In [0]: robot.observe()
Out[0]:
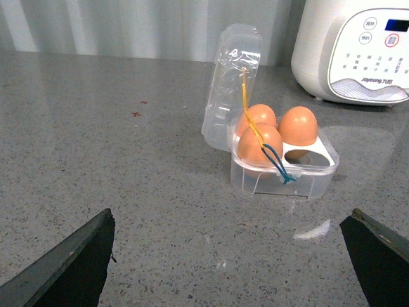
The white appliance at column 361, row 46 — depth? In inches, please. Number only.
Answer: 16.3
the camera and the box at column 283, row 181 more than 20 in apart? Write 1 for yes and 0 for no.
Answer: 0
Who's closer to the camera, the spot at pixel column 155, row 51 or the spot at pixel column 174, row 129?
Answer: spot at pixel column 174, row 129
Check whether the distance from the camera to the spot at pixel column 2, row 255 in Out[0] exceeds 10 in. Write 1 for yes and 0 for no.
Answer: 0
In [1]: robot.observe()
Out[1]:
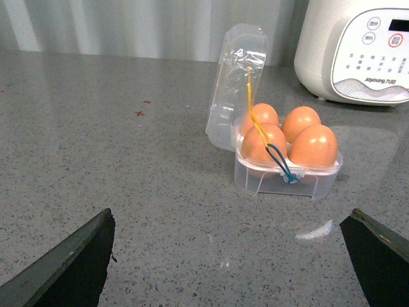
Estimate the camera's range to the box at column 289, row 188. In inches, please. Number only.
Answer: 10.3
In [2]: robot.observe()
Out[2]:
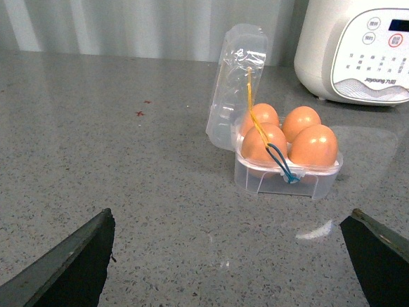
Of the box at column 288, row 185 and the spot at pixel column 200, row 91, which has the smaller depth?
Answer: box at column 288, row 185
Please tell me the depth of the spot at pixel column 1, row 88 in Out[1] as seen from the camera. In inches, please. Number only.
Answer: 18.7
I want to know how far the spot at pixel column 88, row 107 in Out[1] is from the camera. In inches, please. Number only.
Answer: 16.7
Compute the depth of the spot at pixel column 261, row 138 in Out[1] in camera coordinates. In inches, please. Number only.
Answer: 9.7
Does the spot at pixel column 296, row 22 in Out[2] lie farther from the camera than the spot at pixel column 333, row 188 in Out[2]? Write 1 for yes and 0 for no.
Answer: 1
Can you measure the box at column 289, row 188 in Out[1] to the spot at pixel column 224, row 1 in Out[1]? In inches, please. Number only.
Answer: 21.6
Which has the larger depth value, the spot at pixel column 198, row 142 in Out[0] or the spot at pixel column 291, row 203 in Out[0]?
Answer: spot at pixel column 198, row 142 in Out[0]
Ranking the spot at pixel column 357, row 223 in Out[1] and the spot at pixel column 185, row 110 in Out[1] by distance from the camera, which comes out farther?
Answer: spot at pixel column 185, row 110 in Out[1]
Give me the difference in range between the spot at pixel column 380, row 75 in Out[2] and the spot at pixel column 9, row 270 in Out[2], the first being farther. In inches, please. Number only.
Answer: 9.6
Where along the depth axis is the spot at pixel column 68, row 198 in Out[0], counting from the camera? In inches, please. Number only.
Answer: 9.8
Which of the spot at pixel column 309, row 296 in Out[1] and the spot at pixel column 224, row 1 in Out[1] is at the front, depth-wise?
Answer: spot at pixel column 309, row 296 in Out[1]
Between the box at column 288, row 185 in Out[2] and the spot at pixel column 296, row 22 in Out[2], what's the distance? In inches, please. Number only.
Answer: 21.8
